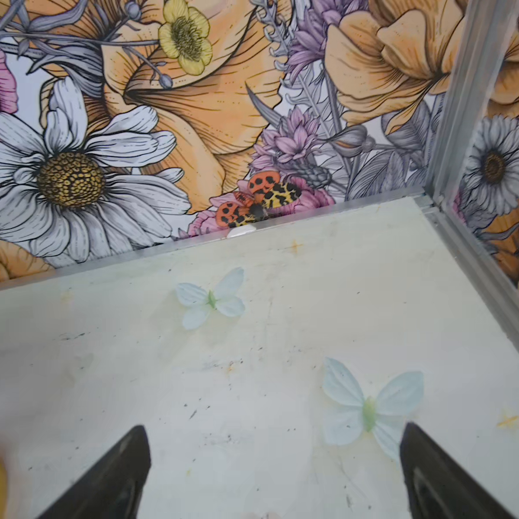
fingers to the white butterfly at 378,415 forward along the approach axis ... 137mm
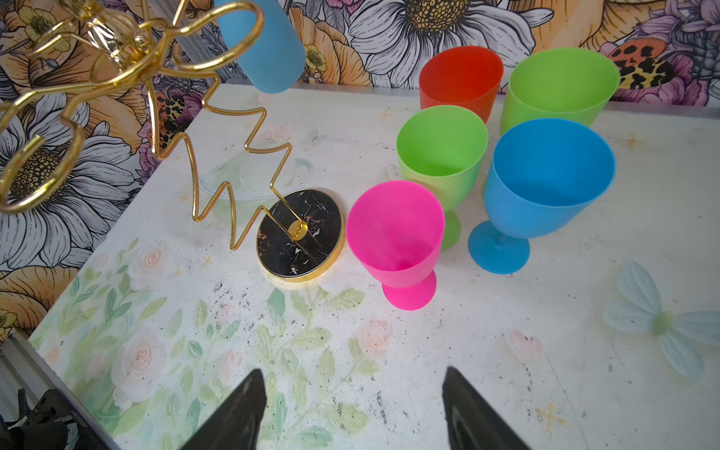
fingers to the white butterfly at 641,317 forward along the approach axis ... 147mm
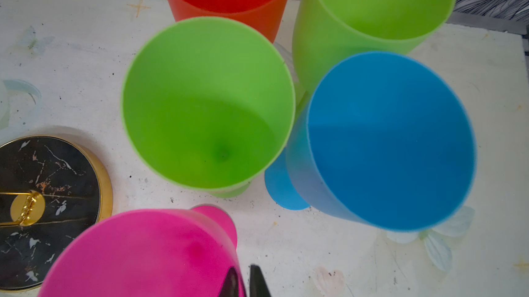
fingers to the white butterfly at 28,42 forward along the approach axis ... 261mm
